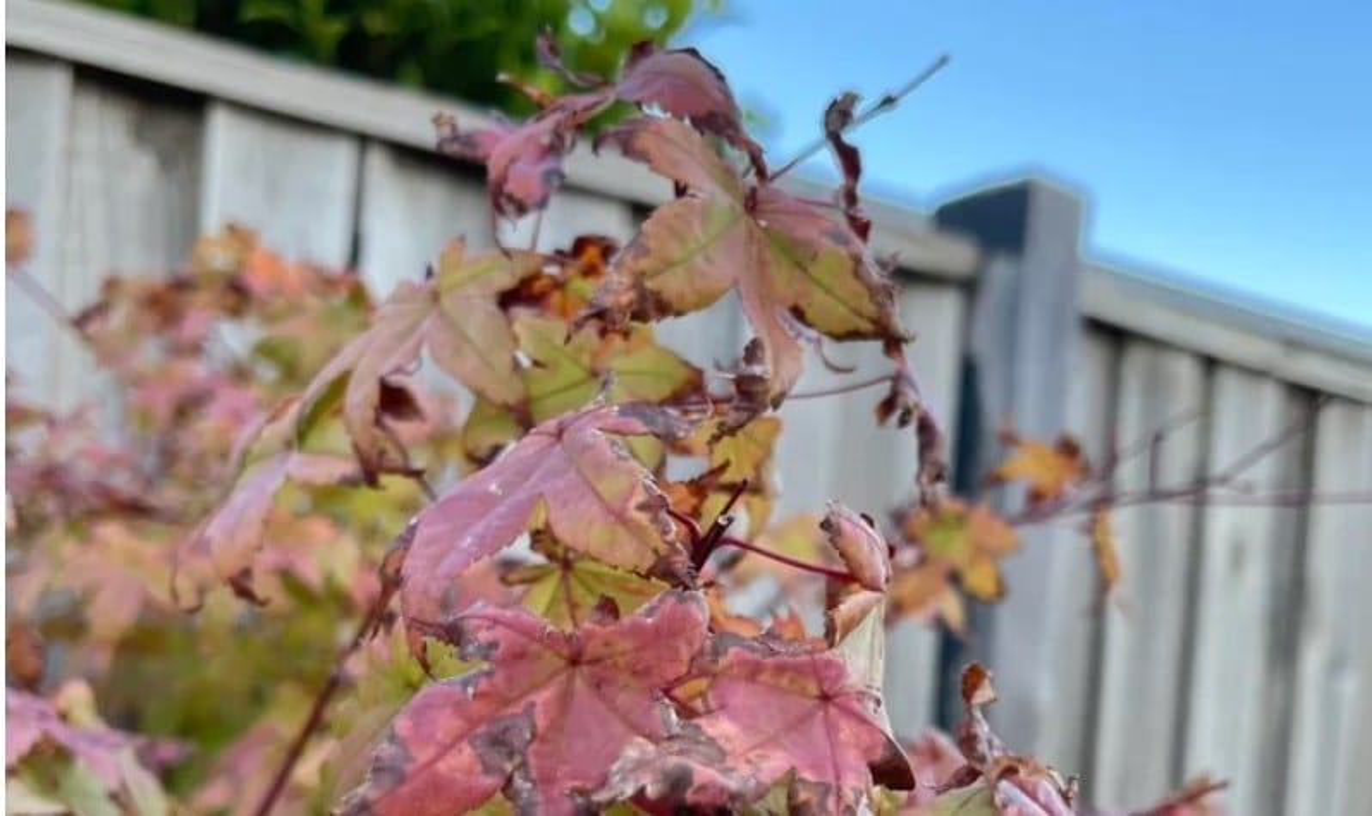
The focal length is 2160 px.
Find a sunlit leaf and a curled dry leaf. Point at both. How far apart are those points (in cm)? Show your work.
Sunlit leaf: pixel (559, 495), depth: about 38.3 cm
Curled dry leaf: pixel (745, 255), depth: about 41.3 cm
Gap across the image: about 5.6 cm
Depth gap = 41.3 - 38.3 = 3.0 cm
Straight-line distance = sqrt(gap across the image^2 + depth gap^2) = sqrt(5.6^2 + 3.0^2) = 6.4 cm
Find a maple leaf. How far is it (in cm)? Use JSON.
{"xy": [561, 121], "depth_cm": 43.3}
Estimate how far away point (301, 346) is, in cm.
64.0
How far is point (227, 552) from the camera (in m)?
0.45
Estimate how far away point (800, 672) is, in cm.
36.4
